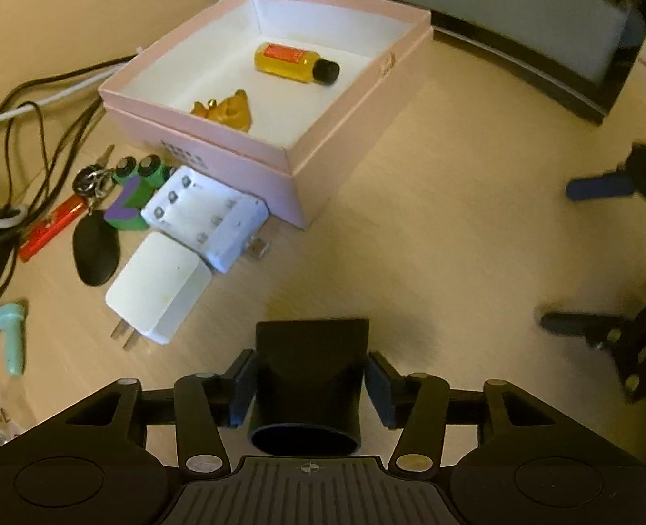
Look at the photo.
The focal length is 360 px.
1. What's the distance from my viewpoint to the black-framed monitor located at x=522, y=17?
Approximately 9 in.
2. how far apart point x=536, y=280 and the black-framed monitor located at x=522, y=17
Approximately 9 in.
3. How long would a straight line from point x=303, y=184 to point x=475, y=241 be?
Approximately 4 in.
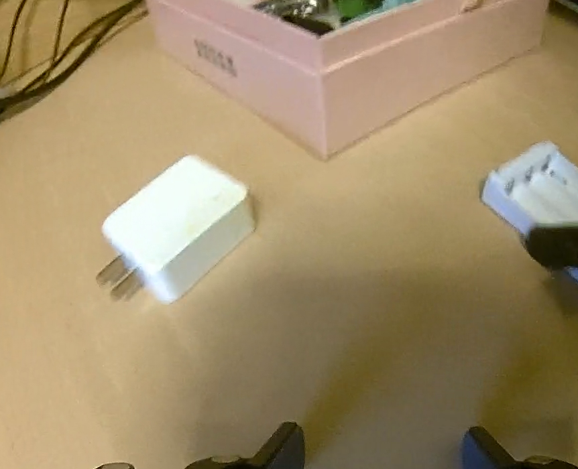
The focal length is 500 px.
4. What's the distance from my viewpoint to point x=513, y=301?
Approximately 7 in.
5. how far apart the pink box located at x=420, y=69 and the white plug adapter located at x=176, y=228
Approximately 6 in.
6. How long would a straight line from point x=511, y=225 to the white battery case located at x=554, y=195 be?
Approximately 1 in.
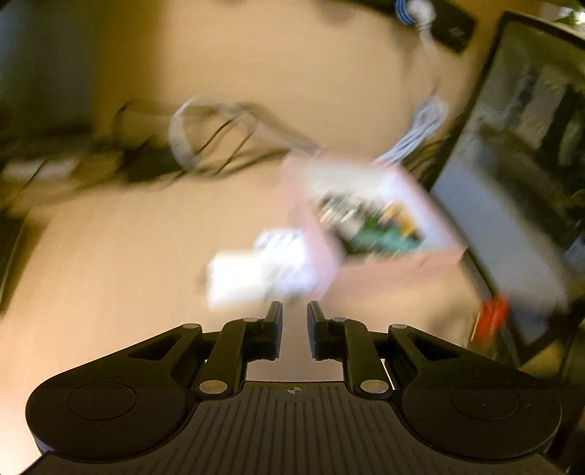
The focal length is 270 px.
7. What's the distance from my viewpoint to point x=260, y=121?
Approximately 16 in.
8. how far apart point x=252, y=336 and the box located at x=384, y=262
Approximately 8 in.
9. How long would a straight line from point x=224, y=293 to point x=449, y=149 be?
Approximately 17 in.
